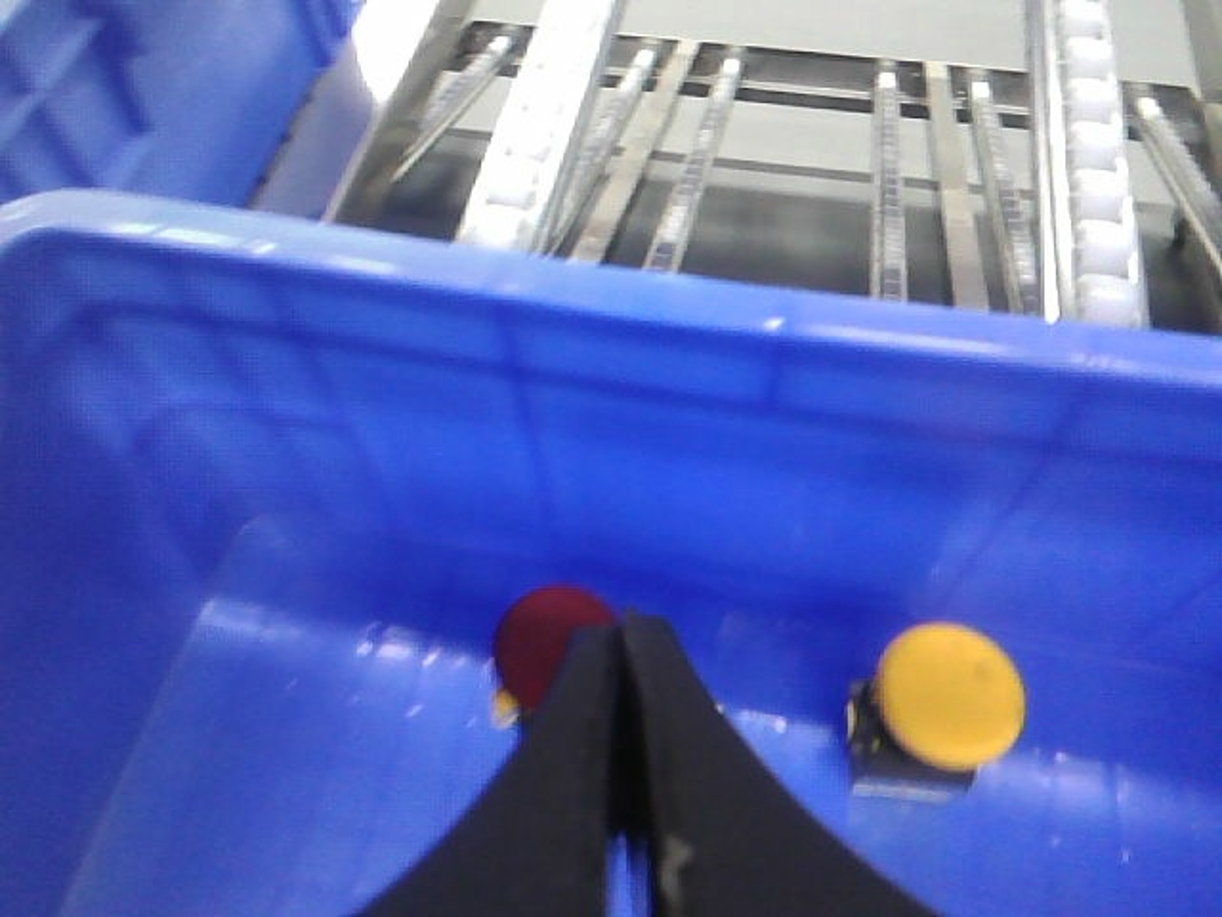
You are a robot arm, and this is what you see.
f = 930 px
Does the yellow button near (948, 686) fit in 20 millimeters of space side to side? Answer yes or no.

No.

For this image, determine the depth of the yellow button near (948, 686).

Roughly 247 millimeters.

